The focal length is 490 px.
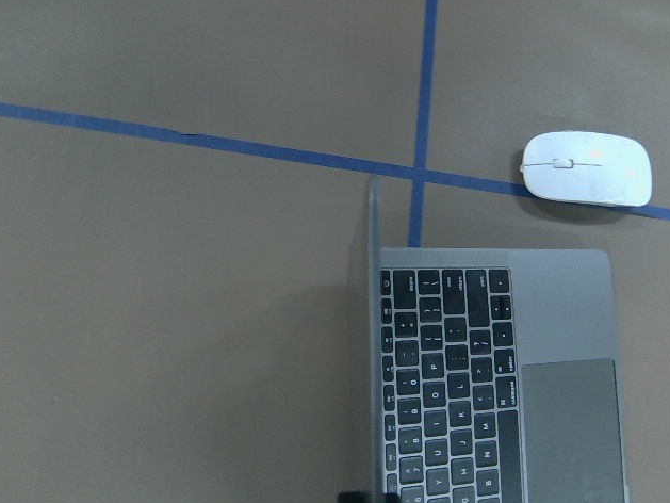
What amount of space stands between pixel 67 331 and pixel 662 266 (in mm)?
459

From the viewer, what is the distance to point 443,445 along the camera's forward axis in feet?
1.07

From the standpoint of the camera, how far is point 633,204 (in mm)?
389

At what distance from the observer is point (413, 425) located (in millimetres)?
323

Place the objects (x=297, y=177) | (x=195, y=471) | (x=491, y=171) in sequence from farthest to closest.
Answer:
(x=491, y=171) → (x=297, y=177) → (x=195, y=471)

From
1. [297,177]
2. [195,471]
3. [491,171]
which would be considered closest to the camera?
[195,471]

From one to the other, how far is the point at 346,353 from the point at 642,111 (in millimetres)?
332

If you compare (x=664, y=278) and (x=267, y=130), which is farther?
(x=664, y=278)

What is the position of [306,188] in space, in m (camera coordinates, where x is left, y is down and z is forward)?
(0.022, -0.048, 0.374)

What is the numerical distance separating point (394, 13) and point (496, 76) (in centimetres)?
10.0

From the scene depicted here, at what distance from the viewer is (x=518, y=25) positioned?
42.4cm

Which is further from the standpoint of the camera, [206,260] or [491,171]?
[491,171]

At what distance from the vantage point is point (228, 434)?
34.0 centimetres

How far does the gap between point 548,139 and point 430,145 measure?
92 mm

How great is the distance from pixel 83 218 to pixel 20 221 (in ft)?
0.13

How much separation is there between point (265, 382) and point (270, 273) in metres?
0.08

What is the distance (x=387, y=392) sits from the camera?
0.32m

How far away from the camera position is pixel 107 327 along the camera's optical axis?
13.31 inches

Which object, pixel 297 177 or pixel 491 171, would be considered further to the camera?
pixel 491 171

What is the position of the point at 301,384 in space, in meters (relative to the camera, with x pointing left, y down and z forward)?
(0.024, 0.095, 0.352)

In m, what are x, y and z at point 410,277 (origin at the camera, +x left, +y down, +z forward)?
(-0.051, 0.018, 0.337)

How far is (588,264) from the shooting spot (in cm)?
37.4

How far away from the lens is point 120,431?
0.33 meters
